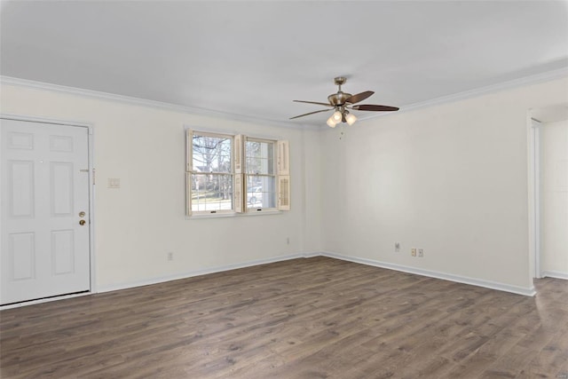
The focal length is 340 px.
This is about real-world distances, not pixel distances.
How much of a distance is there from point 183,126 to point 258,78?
1.79 meters

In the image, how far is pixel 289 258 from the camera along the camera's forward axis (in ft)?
20.9

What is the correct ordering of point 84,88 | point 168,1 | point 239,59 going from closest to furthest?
point 168,1 < point 239,59 < point 84,88

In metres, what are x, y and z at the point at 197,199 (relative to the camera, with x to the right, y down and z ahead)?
(-1.38, 0.16, 5.38)

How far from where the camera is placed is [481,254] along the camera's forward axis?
14.7 feet

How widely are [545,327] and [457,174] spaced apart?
2.19m

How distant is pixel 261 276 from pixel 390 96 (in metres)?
3.22

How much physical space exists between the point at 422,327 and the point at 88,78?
4.44 metres

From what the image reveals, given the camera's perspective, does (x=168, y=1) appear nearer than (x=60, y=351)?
Yes

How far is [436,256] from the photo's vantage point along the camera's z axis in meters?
4.95

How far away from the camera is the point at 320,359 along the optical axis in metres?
2.58

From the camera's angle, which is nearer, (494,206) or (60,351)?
(60,351)

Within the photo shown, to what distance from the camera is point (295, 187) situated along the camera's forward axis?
6.56 metres

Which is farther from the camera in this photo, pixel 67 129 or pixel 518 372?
pixel 67 129

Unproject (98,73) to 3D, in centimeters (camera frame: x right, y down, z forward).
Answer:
(-205, -128, 371)

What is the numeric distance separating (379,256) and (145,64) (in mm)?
4503

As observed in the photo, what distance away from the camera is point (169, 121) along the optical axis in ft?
16.5

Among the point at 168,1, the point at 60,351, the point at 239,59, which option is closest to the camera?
the point at 168,1

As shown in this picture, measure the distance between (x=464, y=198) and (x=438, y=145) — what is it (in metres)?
0.85

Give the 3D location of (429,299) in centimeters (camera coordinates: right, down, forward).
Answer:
(171, 129, 395)

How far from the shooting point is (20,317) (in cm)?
353

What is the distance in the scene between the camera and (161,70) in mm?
3639

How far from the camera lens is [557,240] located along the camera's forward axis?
4.85m
